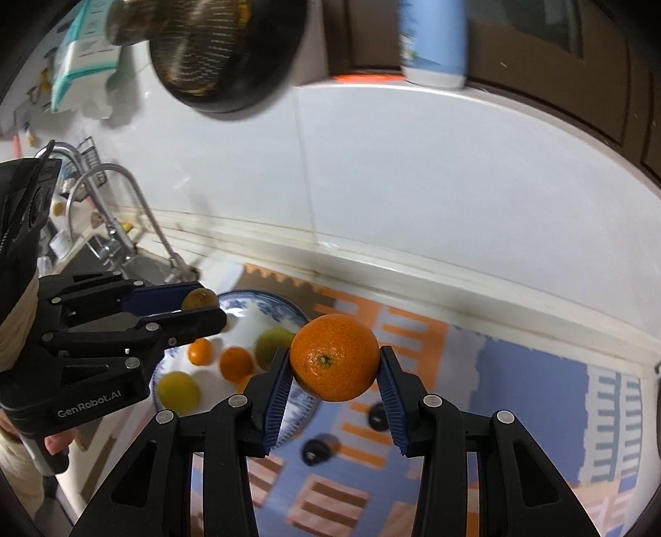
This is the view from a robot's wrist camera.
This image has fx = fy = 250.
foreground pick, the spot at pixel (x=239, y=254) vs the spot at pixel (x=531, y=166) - The spot at pixel (x=531, y=166)
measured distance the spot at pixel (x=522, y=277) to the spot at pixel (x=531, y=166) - 13.5 centimetres
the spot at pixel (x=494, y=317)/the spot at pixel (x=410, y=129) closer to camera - The spot at pixel (x=410, y=129)
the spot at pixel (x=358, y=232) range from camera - 30.0 centimetres
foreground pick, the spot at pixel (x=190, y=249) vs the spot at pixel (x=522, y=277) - The spot at pixel (x=522, y=277)
